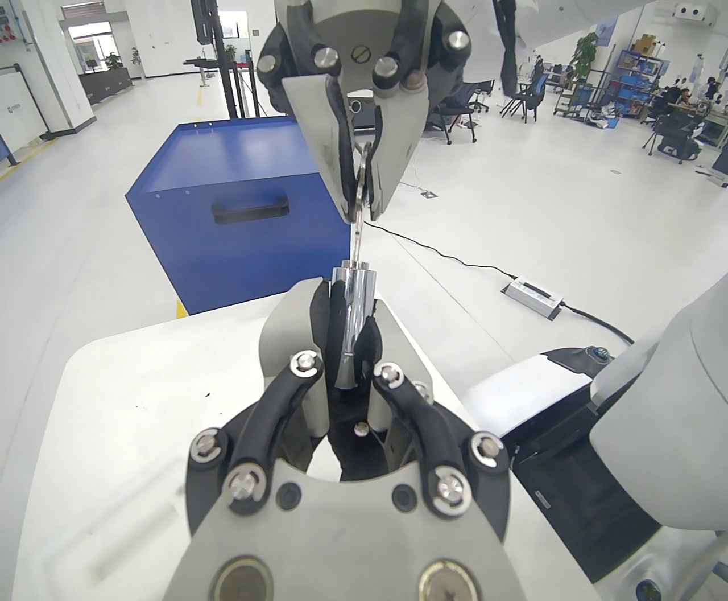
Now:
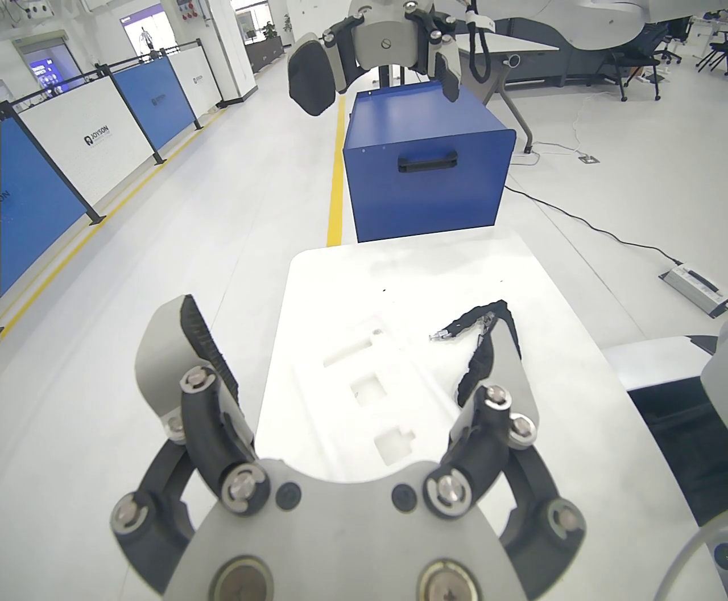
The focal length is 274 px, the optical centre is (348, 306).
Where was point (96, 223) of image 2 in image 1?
out of view
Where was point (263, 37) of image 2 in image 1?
[105, 68]
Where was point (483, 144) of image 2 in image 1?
[316, 187]
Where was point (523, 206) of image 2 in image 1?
[383, 239]
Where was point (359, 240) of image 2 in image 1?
[187, 311]
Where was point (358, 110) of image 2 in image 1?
[172, 146]
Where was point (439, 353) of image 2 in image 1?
hidden
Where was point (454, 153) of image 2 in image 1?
[284, 198]
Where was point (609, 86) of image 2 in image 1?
[437, 132]
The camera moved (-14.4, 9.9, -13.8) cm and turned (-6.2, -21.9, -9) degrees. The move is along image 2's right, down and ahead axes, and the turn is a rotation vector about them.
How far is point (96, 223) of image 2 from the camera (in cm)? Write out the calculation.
Same point in image 1: out of view, so can't triangulate
Estimated depth ≈ 269.9 cm
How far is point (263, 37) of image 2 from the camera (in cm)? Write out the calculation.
Same point in image 1: (105, 68)
Lens distortion: too large to triangulate
Estimated depth ≈ 600.5 cm
